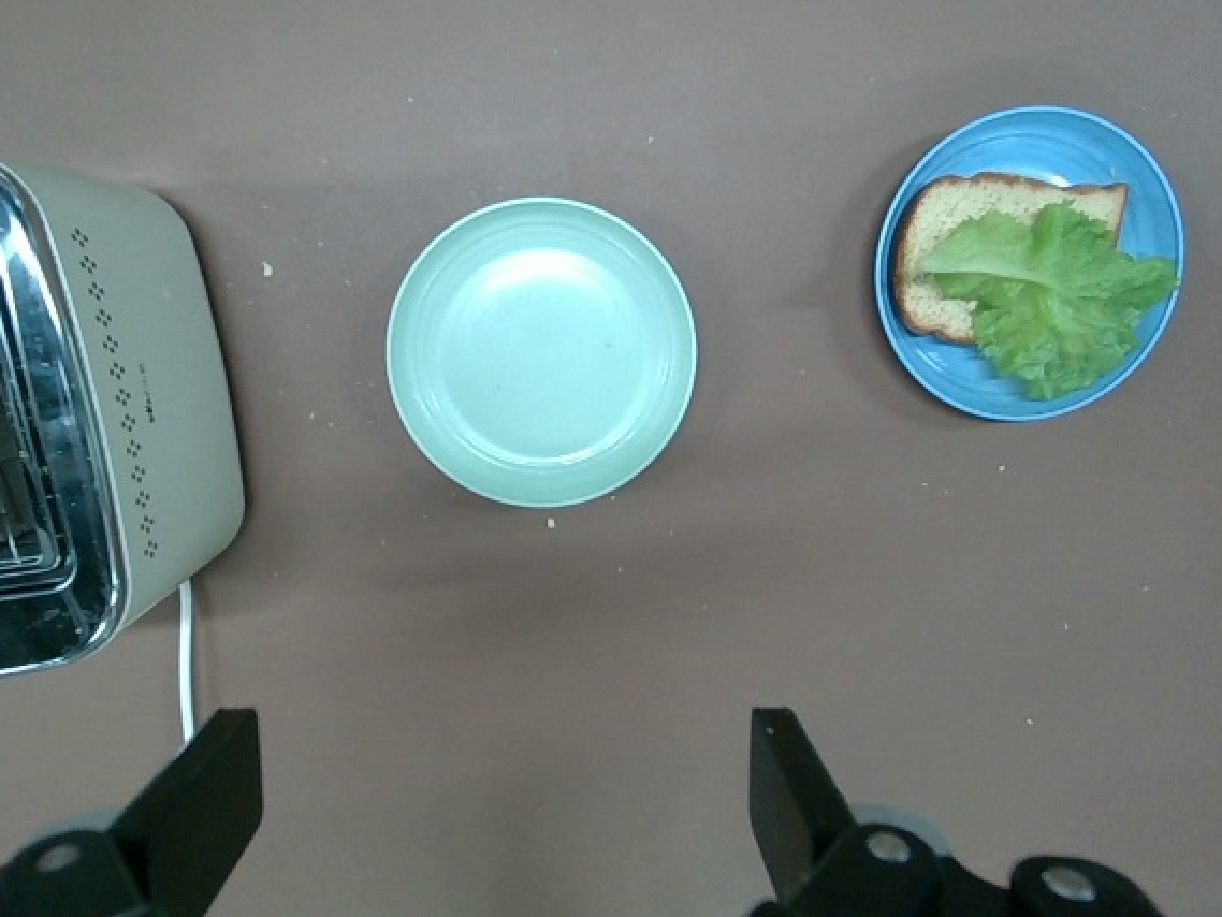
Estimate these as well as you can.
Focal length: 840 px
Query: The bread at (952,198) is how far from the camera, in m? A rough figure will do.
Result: 0.52m
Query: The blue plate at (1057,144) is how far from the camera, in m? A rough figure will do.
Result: 0.53m
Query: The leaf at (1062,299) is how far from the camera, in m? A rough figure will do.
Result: 0.51m
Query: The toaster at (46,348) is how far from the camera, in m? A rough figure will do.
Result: 0.37m
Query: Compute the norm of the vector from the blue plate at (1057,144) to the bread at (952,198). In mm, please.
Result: 84mm
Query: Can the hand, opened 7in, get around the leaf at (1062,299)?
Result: Yes
